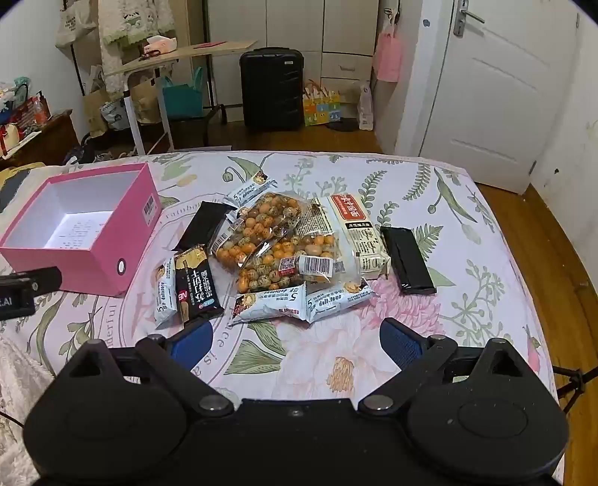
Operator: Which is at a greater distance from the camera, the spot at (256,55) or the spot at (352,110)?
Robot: The spot at (352,110)
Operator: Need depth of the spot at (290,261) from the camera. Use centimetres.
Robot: 34.1 centimeters
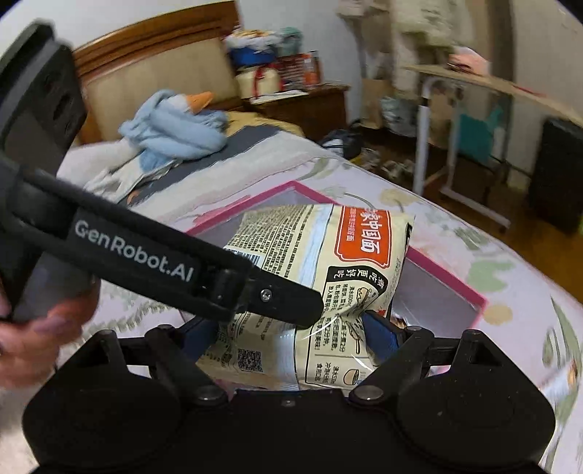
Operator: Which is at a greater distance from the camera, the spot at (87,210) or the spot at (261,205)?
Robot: The spot at (261,205)
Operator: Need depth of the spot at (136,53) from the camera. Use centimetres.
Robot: 76.4 centimeters
